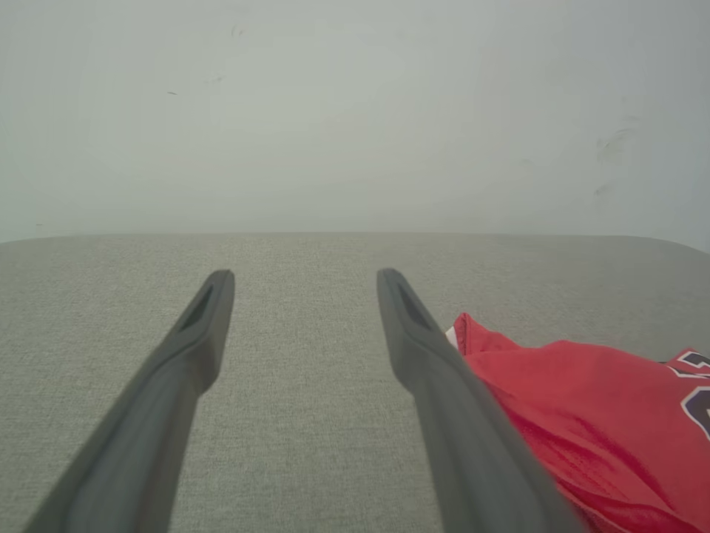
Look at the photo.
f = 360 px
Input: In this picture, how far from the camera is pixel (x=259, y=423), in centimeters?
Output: 23.0cm
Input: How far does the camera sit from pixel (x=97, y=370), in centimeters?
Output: 24.5cm
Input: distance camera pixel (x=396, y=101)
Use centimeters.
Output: 62.9cm
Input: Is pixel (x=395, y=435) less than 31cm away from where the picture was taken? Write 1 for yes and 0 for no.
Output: 1
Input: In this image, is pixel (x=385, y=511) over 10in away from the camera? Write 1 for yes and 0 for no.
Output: 0
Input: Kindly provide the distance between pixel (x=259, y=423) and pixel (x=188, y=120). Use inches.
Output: 20.8in
